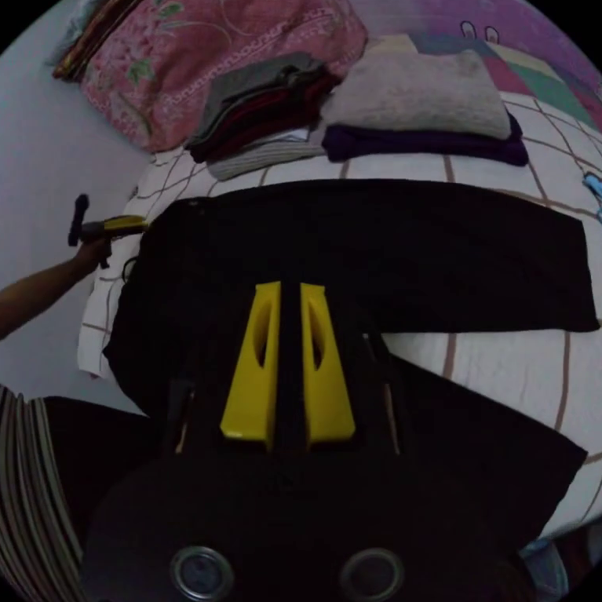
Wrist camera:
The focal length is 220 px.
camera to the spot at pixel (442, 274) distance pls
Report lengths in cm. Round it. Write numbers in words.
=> Twenty-four centimetres.
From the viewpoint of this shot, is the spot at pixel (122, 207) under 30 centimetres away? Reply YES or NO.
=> NO.
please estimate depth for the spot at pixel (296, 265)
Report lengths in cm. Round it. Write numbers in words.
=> Thirty-two centimetres.
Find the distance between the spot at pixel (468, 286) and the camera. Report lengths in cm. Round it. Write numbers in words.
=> Twenty-two centimetres.
